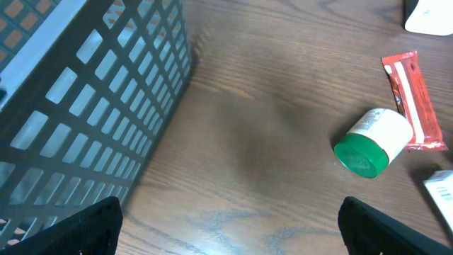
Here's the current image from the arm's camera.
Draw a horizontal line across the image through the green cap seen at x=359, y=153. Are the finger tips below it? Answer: yes
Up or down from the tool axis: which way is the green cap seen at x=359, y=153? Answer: down
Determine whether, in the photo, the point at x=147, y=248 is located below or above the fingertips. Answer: below
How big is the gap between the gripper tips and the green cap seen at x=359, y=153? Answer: 10.6 in
